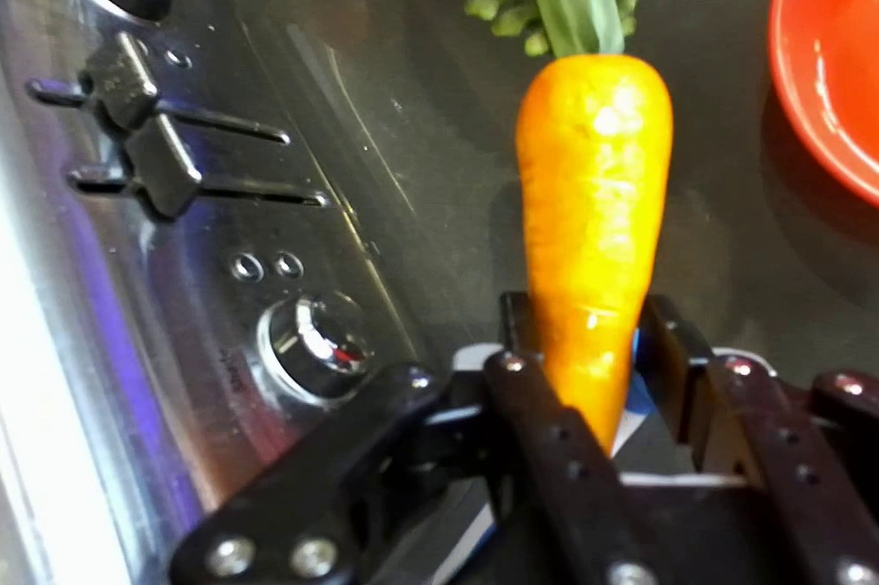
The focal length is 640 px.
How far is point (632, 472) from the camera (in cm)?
26.8
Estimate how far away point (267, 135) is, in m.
0.278
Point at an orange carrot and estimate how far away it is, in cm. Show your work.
Pixel: (595, 110)
Opposite edges: (525, 241), (653, 257)
Apparent size = √((653 − 525)² + (257 − 241)²) = 129 px
Physical size ≈ 3.3 cm
Distance = focal length × physical size / apparent size = 640 × 3.3 / 129 = 16.4 cm
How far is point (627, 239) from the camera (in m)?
0.158
